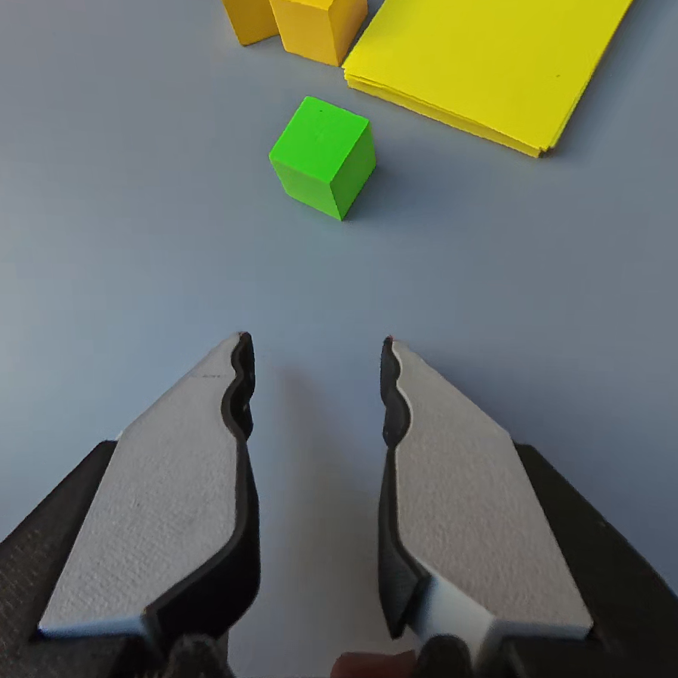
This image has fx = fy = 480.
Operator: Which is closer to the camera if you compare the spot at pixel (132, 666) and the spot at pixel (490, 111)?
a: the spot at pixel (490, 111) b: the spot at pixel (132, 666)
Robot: b
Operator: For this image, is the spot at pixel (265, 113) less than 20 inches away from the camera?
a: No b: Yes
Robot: b
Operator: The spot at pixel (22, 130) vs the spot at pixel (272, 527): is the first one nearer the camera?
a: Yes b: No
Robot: b
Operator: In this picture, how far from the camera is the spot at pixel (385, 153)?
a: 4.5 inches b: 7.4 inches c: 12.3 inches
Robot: b
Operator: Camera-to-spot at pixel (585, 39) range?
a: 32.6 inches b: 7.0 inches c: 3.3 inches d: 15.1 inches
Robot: b
